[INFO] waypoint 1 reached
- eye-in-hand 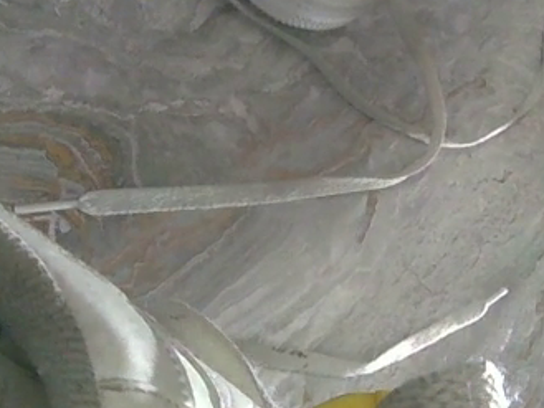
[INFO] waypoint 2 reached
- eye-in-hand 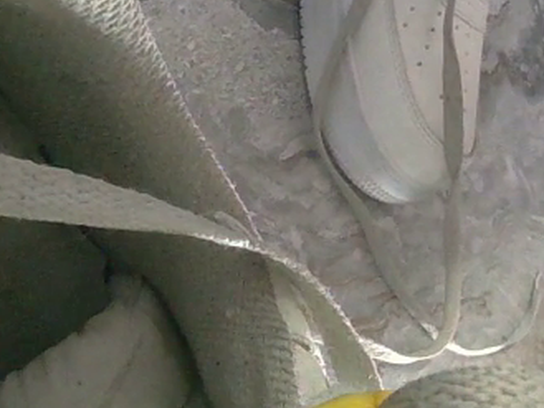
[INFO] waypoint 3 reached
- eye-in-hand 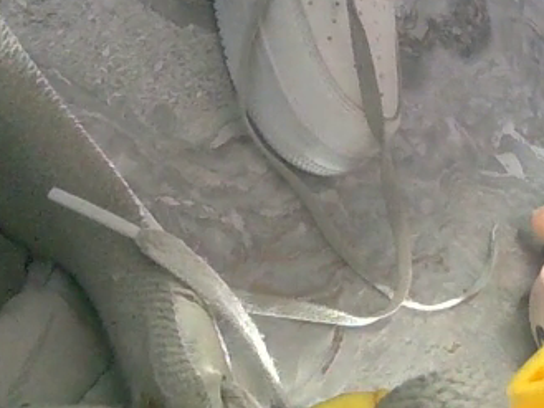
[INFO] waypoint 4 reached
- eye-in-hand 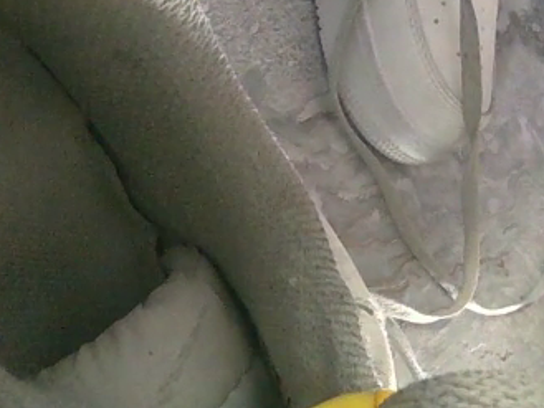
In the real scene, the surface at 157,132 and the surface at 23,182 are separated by four centimetres, point to point.
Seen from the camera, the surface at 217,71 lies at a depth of twelve centimetres.
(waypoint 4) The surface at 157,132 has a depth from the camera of twelve centimetres.
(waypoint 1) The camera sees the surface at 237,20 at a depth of twenty-five centimetres.
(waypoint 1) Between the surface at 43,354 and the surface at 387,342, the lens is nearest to the surface at 43,354.
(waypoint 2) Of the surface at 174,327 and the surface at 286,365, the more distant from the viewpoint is the surface at 174,327.
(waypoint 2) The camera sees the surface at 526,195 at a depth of forty centimetres.
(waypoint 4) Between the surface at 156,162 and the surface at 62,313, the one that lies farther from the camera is the surface at 62,313.
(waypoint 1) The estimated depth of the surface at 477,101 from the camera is thirty-one centimetres.
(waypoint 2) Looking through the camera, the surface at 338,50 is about twenty-seven centimetres away.
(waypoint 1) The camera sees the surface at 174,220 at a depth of twenty-three centimetres.
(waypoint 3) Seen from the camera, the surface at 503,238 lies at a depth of forty-one centimetres.
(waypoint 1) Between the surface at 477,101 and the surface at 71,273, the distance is twenty-five centimetres.
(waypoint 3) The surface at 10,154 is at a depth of fourteen centimetres.
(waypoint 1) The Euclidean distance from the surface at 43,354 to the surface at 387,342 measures eighteen centimetres.
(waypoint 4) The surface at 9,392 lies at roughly nine centimetres from the camera.
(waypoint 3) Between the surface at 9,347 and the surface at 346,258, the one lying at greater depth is the surface at 346,258.
